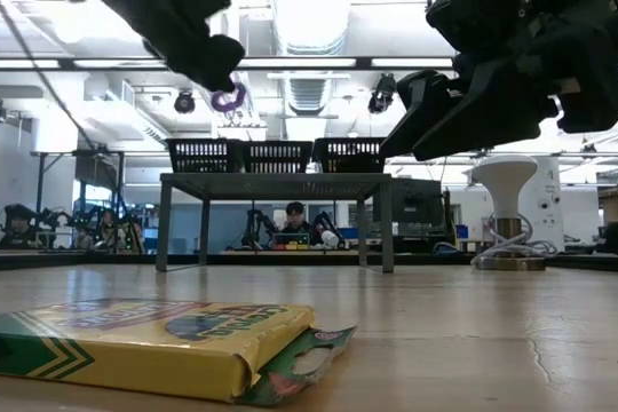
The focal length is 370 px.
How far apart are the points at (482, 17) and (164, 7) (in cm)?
31.6
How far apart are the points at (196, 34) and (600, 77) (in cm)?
39.1
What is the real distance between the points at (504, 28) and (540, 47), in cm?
5.7
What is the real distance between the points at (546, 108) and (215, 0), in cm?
36.4
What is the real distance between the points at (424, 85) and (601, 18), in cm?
13.3
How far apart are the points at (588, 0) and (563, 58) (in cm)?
10.5
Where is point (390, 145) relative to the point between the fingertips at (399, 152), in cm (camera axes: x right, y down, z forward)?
-0.1, -0.9, 2.1
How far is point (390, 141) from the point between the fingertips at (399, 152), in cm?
2.4
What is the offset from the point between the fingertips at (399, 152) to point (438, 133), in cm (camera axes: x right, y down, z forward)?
1.9, -0.9, -2.8
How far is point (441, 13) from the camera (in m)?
0.28
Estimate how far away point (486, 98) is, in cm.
24.8
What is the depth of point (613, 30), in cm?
28.9
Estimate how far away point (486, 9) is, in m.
0.26
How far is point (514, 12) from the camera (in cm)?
25.0
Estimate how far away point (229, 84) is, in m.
0.52
